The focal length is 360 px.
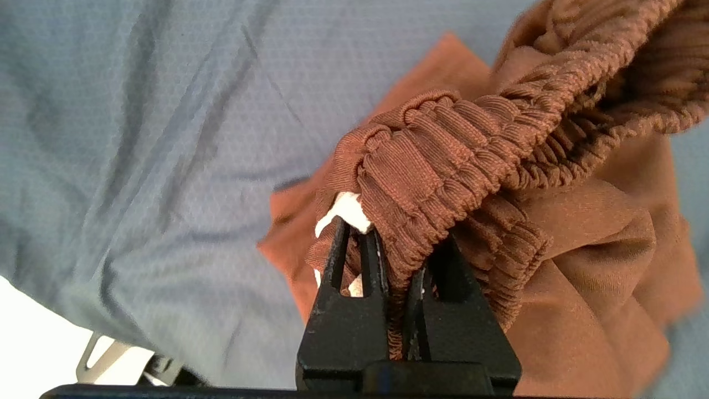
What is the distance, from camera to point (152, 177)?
0.268 m

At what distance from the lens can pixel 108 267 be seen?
28.0cm

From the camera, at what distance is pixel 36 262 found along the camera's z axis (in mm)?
292

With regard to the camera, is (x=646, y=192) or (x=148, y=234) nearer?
(x=646, y=192)

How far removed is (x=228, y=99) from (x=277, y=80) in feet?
0.131

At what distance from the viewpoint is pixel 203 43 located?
0.258 metres

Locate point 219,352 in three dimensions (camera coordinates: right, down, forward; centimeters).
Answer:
(-10.8, 11.9, 28.2)

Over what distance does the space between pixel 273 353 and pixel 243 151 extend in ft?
0.507

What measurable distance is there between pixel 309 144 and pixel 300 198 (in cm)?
4.0

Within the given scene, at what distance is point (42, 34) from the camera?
275 mm

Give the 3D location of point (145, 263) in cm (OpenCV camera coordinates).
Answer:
(-16.2, 4.8, 27.6)

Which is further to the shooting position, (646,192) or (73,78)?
(73,78)

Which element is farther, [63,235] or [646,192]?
[63,235]

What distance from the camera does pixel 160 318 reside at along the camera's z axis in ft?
0.937

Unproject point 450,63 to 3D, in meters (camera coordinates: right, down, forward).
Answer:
(0.059, -0.086, 0.221)

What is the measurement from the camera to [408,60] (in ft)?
0.758

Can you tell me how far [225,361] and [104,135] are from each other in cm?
19.9

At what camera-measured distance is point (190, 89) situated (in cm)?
26.2

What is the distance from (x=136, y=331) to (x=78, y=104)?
188mm

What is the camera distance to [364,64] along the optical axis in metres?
0.240
